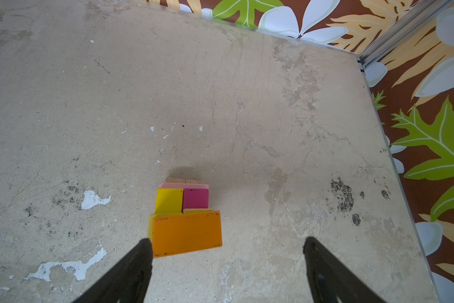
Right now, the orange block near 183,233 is 6.6 centimetres from the gripper tips.
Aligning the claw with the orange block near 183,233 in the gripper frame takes 3.6 centimetres left and 3.8 centimetres down.
